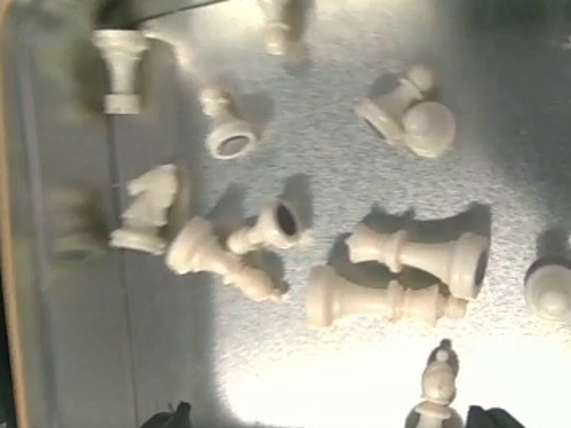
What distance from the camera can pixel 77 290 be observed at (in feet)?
0.71

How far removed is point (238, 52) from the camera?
0.21m

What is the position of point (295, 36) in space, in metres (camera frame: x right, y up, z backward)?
(0.004, 0.058, -0.204)

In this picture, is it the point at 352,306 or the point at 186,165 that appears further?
the point at 186,165

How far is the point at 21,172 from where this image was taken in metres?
0.19

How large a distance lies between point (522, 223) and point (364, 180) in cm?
4.9

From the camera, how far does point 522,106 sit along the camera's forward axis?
0.18 metres

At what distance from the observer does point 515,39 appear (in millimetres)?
178

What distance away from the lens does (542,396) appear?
17.4 centimetres

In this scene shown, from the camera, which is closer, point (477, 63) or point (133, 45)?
point (477, 63)

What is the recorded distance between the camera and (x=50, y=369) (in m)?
0.20

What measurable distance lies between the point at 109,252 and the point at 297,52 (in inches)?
3.79

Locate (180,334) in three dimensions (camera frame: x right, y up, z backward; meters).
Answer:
(-0.036, -0.042, -0.220)

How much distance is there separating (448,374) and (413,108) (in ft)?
0.26

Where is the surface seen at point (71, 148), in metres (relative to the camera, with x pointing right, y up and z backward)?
(-0.071, 0.022, -0.213)

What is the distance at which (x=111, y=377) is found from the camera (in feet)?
0.73

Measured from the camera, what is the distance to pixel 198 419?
217 millimetres

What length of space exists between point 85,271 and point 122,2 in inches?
3.56

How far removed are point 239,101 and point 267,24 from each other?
0.03 metres

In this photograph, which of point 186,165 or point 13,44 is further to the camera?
point 186,165

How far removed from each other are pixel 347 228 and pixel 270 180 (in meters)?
0.03
